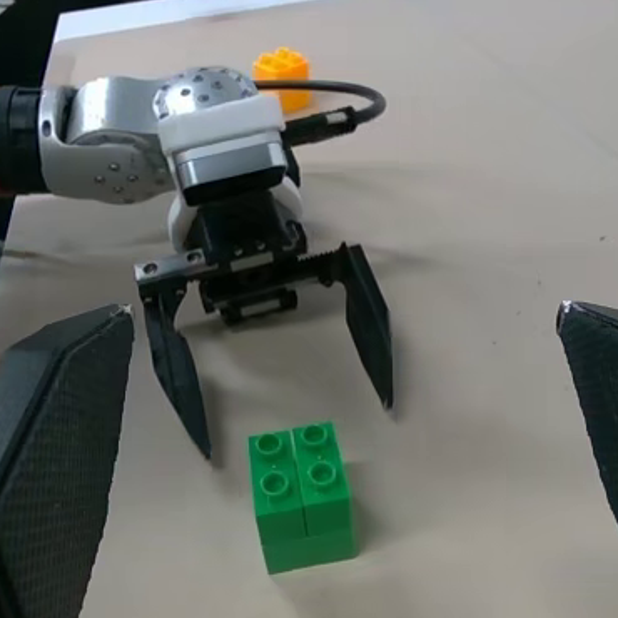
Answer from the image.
From the camera's viewpoint, the farther of the orange-yellow cube at (286, 64) and the green cube at (276, 478) is the orange-yellow cube.
The longest visible dimension of the green cube at (276, 478) is 3.6 cm.
The true width of the green cube at (276, 478) is 1.6 cm.
